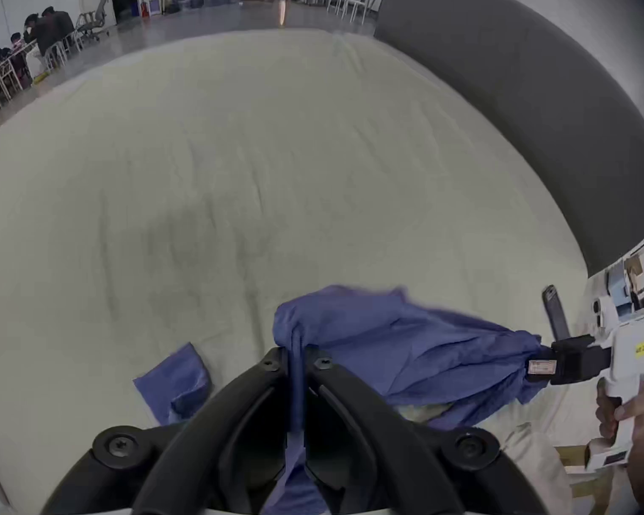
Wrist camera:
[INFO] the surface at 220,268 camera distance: 11 in
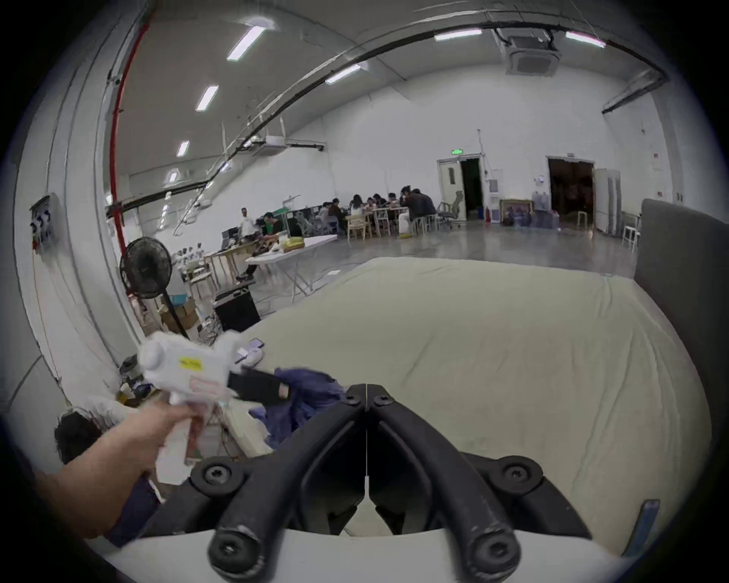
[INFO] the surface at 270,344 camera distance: 32 in
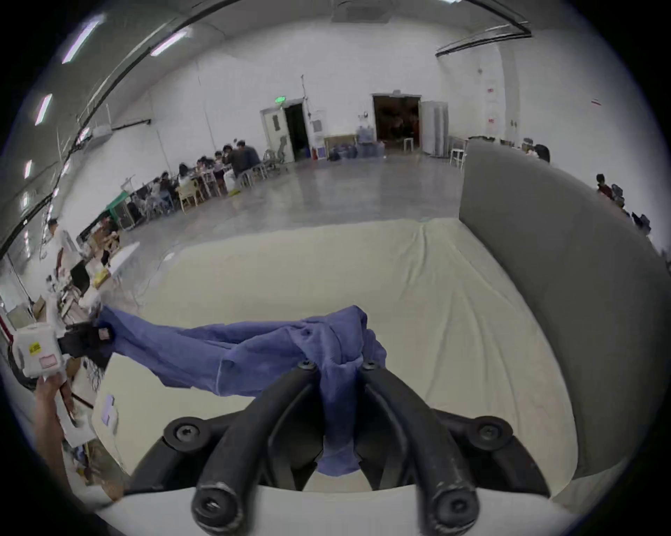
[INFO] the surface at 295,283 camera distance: 31 in
